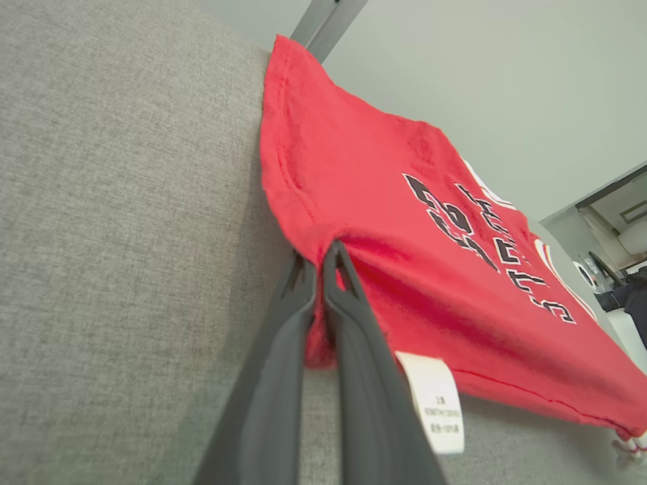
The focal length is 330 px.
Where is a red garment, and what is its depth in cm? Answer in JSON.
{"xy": [373, 187], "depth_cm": 22.2}
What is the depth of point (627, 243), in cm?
364.3
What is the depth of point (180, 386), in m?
0.111
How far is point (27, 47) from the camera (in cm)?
14.6
